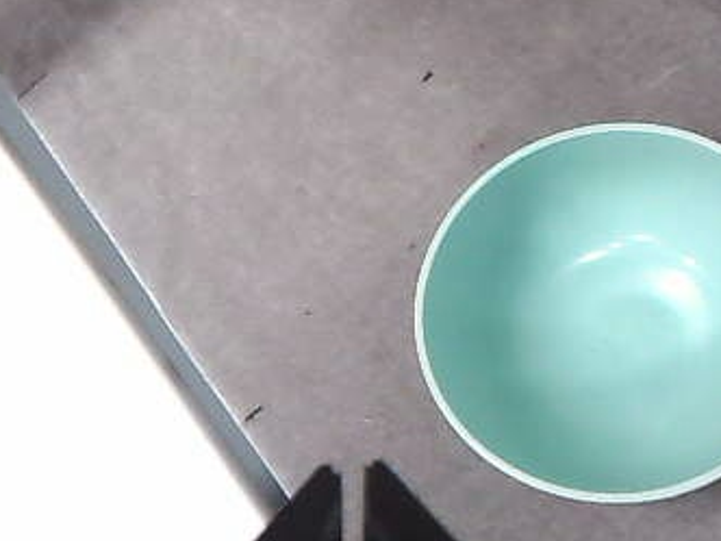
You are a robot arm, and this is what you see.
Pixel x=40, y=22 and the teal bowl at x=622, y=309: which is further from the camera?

Pixel x=40, y=22

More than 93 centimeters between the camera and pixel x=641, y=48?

Nope

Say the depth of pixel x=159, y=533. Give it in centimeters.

Approx. 38 centimeters

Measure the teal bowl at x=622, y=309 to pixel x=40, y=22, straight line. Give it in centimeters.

Approx. 34 centimeters

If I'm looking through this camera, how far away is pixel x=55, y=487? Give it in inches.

Approx. 16 inches

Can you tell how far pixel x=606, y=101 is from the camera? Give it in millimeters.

Approx. 380 millimeters

